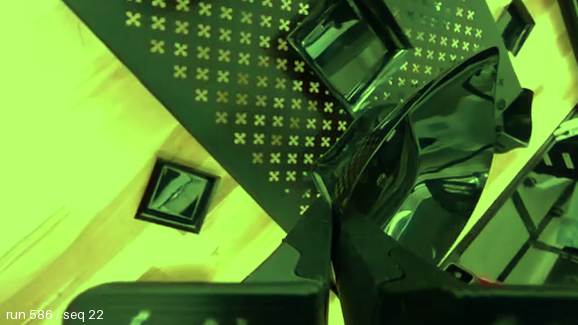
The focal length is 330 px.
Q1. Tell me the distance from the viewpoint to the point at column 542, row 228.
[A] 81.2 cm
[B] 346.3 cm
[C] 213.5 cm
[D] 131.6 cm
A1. C

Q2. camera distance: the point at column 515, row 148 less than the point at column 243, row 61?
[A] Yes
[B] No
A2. B

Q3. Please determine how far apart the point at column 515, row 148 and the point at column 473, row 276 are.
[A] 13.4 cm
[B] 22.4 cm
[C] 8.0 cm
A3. B

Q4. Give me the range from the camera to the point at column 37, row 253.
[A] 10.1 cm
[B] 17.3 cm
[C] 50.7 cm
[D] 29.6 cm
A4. D

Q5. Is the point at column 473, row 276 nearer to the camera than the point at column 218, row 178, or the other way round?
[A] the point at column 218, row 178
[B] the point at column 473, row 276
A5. A

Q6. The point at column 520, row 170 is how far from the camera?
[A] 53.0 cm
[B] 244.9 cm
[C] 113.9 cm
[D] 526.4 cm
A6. A

